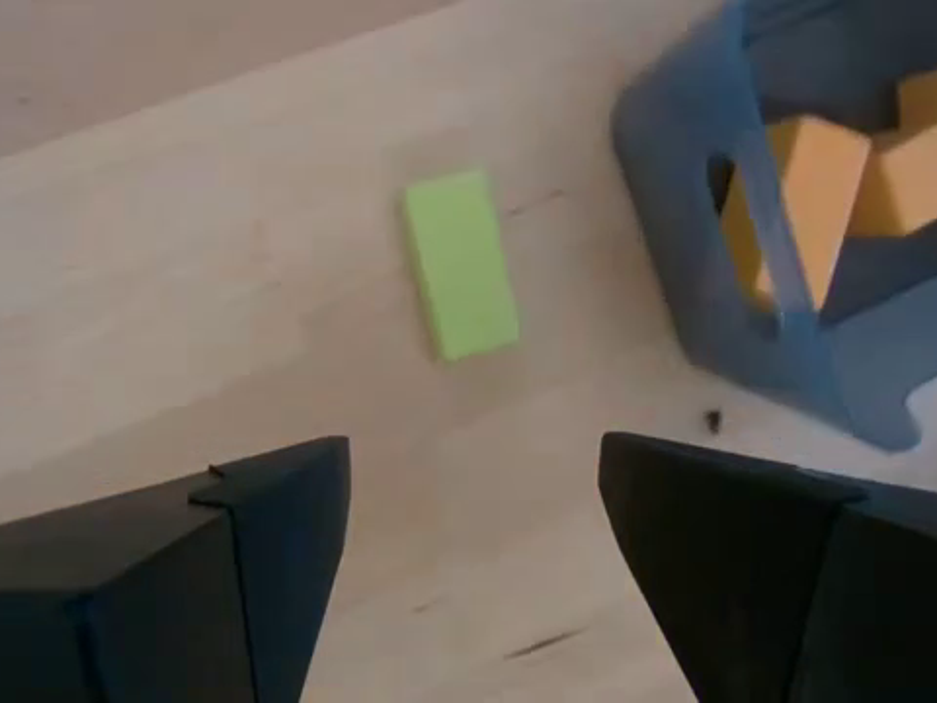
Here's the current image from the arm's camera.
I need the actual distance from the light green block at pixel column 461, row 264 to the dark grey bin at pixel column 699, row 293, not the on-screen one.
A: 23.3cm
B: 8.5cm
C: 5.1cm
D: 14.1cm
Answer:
B
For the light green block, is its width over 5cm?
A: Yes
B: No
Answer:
B
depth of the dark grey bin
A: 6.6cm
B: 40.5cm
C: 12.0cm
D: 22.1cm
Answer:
D
